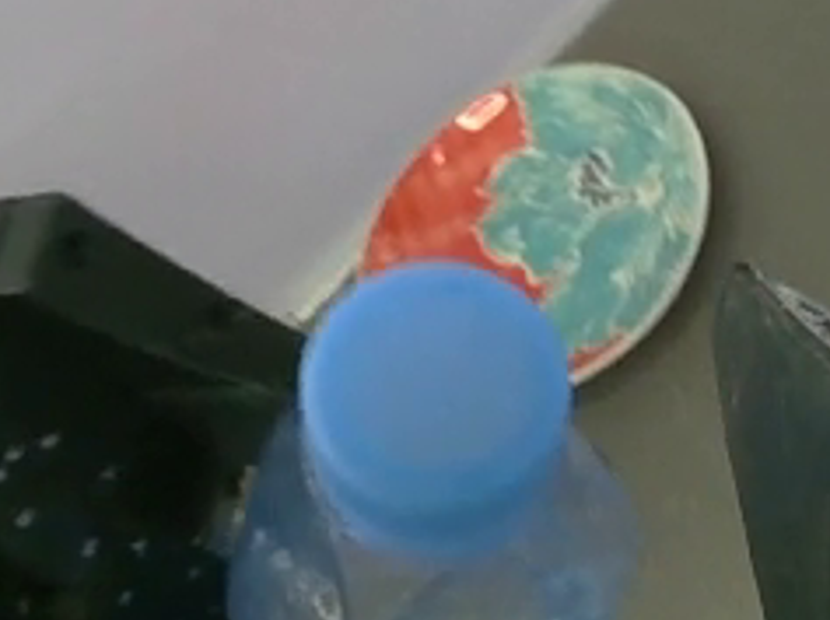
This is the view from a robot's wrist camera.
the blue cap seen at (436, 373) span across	1.2 in
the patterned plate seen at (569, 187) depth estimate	30.5 in
